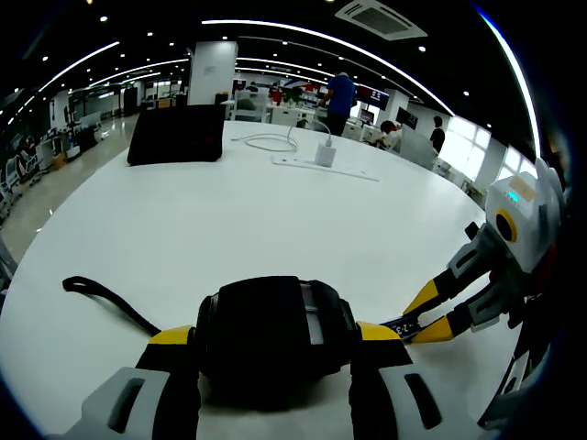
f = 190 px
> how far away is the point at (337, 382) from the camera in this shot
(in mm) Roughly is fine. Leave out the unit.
114
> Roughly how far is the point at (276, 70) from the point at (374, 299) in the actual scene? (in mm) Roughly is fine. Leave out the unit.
6714
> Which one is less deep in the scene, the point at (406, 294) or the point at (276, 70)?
point at (406, 294)
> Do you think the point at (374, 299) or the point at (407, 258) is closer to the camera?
point at (374, 299)
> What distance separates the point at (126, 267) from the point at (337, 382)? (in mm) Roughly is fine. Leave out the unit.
225
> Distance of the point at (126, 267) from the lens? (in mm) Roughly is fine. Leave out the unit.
154
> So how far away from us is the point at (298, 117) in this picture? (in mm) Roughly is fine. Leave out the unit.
2898
